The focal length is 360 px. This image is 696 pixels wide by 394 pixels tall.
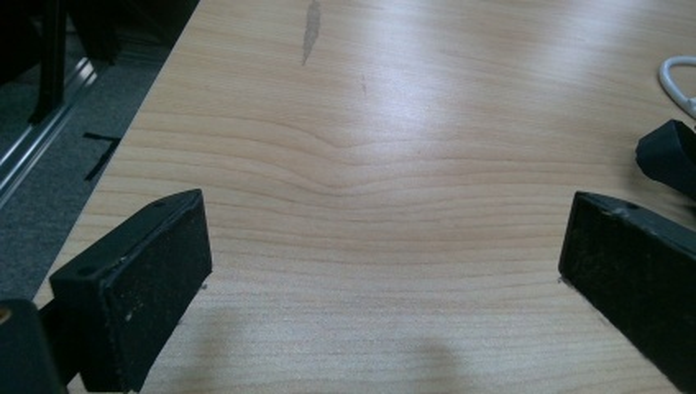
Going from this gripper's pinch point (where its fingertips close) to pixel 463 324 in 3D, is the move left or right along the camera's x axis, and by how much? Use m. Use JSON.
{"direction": "right", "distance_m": 0.030}

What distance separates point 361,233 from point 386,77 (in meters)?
0.112

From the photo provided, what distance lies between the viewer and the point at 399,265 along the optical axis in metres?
0.132

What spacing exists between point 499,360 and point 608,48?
301 millimetres

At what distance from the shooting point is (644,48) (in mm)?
307

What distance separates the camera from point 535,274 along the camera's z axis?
139mm

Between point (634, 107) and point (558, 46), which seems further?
point (558, 46)

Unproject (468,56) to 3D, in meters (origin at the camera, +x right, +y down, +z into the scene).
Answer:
(0.083, -0.097, 0.243)

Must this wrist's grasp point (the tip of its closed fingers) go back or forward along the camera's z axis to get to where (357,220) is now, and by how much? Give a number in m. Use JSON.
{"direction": "forward", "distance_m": 0.030}

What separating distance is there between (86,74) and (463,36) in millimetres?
1371

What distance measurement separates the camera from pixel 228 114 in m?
0.168

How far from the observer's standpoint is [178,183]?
0.456 feet

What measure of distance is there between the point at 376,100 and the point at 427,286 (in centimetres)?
10.8

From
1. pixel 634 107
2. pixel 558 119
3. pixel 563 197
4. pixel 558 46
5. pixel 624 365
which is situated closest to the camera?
pixel 624 365

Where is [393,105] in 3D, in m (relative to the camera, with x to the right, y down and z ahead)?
(0.024, -0.050, 0.193)

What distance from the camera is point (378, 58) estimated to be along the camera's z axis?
0.729 feet

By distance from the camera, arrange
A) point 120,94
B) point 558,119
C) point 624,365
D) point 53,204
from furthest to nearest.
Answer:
point 120,94, point 53,204, point 558,119, point 624,365

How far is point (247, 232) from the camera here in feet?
0.428

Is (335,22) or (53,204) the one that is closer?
(335,22)

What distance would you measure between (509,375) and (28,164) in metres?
1.228

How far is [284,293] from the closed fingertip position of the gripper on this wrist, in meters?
0.044

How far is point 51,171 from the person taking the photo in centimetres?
93.4

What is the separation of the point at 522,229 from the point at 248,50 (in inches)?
6.81

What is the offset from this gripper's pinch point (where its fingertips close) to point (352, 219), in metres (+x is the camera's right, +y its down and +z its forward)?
(-0.008, 0.007, 0.030)

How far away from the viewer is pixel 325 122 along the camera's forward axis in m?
0.176

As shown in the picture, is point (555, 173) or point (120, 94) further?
point (120, 94)

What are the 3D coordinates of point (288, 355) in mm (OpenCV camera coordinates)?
(-18, 47, 107)
